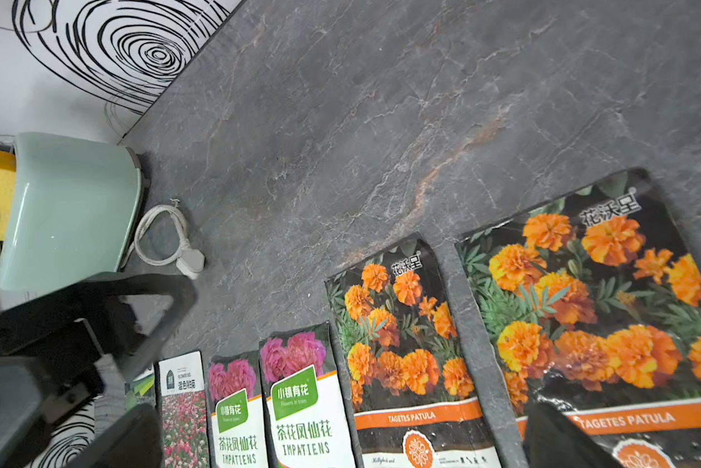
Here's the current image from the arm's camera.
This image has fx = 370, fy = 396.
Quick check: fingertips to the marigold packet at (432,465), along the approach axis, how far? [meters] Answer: Approximately 0.093m.
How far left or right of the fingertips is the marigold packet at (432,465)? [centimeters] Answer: Estimate: 5.8cm right.
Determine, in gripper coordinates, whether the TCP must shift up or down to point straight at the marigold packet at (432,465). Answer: Go down.
